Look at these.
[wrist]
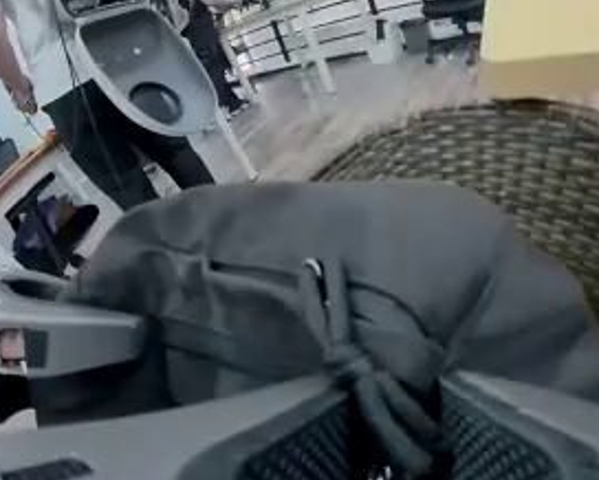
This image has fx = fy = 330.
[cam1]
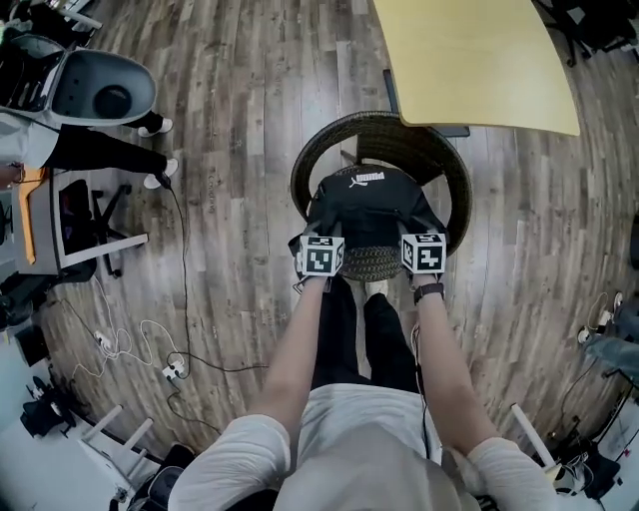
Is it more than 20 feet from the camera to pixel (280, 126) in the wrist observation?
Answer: No.
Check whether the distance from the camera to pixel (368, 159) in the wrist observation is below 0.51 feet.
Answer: No.
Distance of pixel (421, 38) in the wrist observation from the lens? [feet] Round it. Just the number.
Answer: 8
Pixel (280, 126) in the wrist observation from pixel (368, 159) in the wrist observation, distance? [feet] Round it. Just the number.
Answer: 7
